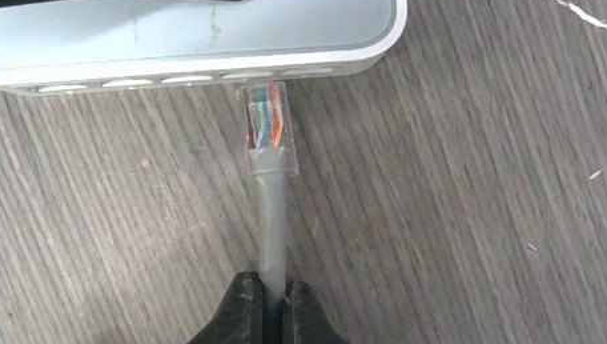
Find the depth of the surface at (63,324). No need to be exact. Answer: The range from the camera to the surface at (63,324) is 0.15 metres.
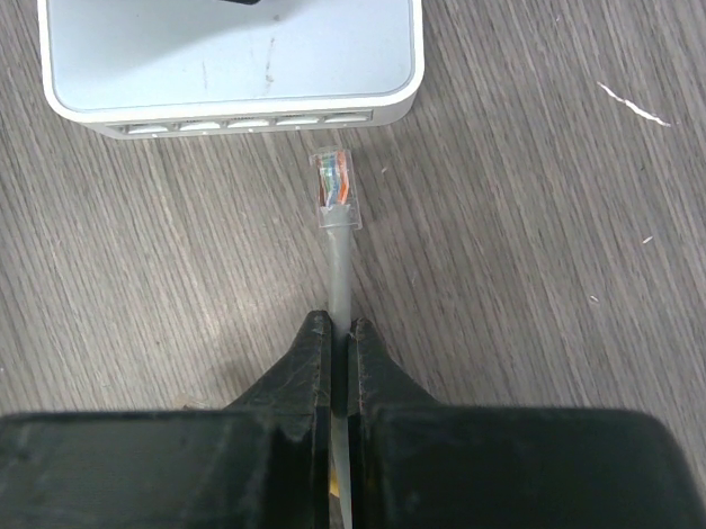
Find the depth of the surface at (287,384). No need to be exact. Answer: The range from the camera to the surface at (287,384) is 0.09 metres.
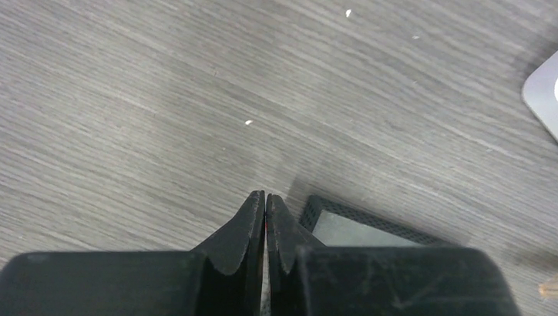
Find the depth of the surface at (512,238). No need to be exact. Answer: The range from the camera to the surface at (512,238) is 0.20 metres.
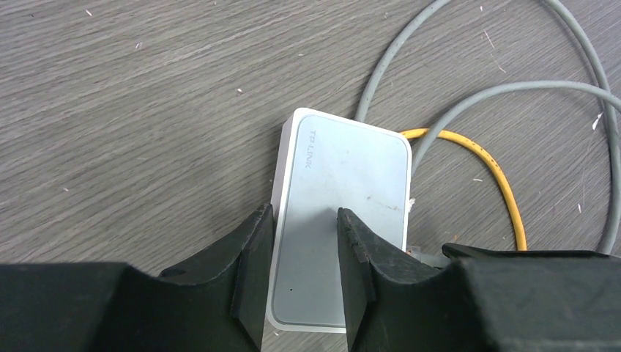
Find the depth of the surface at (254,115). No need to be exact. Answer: The range from the camera to the surface at (254,115) is 0.18 metres.
